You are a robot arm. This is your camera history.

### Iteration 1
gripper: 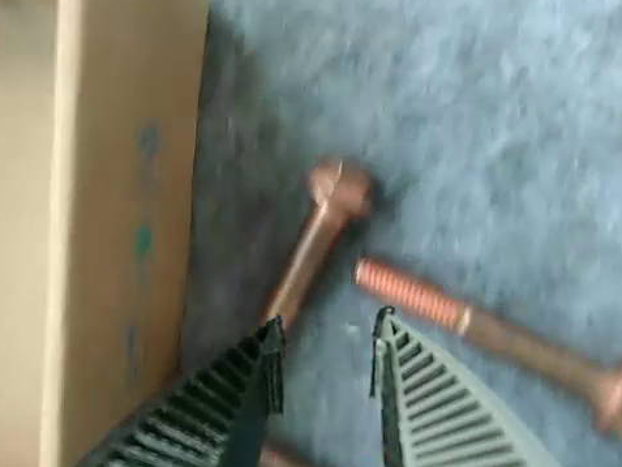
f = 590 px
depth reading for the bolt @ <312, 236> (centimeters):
14.4
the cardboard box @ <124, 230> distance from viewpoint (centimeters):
12.9

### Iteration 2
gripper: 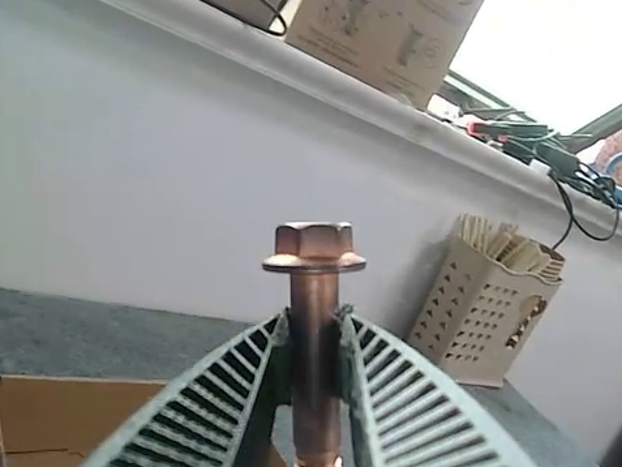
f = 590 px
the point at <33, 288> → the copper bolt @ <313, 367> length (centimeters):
41.0

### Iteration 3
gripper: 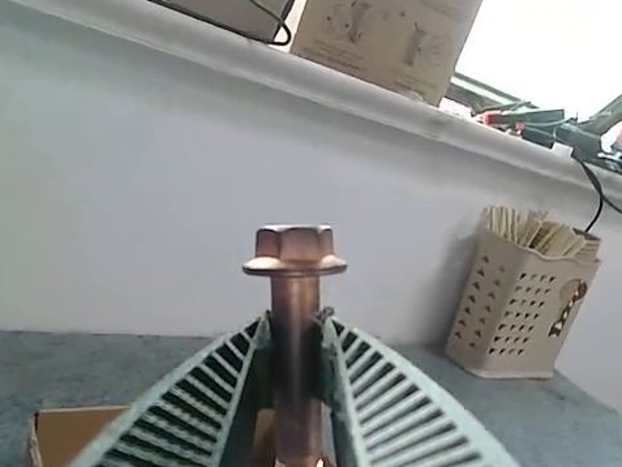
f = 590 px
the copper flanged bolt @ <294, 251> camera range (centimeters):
11.7
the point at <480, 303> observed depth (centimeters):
61.7
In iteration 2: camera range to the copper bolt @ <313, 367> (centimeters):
12.7

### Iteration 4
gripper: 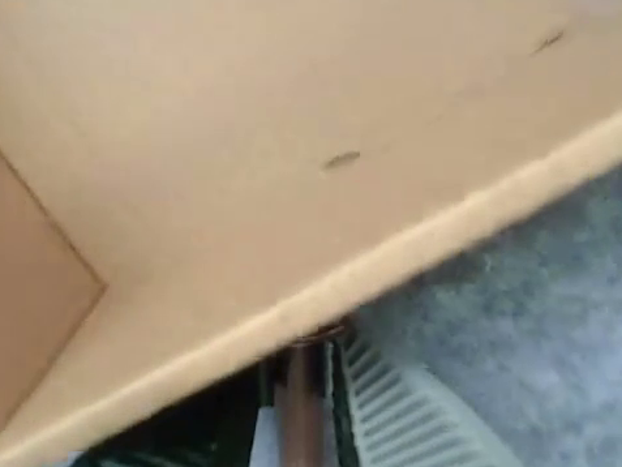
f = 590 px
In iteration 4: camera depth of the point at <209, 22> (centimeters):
10.2
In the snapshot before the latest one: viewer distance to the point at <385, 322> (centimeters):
63.8
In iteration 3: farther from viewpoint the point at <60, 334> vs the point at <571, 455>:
point at <571, 455>
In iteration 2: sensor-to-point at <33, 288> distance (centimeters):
47.1
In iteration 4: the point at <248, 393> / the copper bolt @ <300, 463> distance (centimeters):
2.1
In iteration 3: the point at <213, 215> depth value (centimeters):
49.6
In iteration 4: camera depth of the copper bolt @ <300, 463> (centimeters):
11.6
